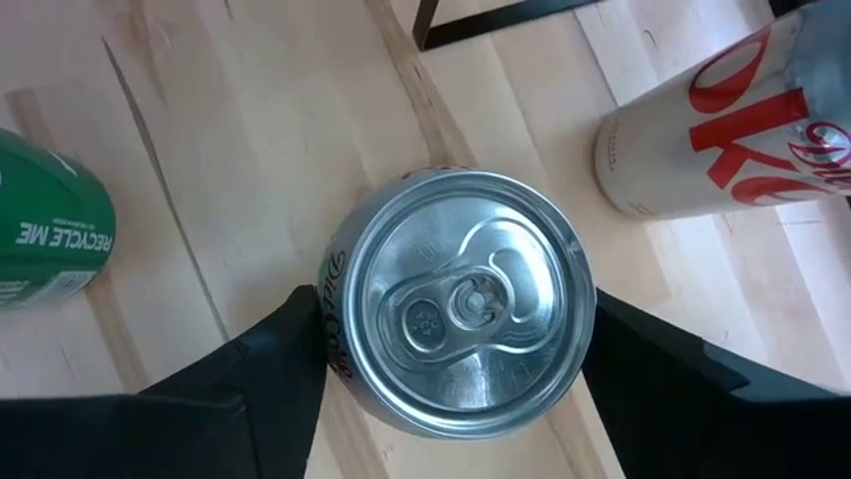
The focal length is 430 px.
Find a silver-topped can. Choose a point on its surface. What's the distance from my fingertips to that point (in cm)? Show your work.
Where the fingertips would meet: at (465, 309), depth: about 10.9 cm
Silver-topped can: at (458, 319), depth: about 8.9 cm
Ahead = object depth - fingertip depth = 8.9 - 10.9 = -2.0 cm
Right of the fingertips: about -0.3 cm
Down from the fingertips: about -0.1 cm
Distance = sqrt(ahead^2 + right^2 + down^2) = sqrt((-2.0)^2 + (-0.3)^2 + (-0.1)^2) = 2.0 cm
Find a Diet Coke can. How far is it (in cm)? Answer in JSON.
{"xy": [704, 127], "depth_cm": 15.7}
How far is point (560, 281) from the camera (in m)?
0.09
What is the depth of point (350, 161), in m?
0.21
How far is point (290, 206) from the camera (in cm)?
20.1
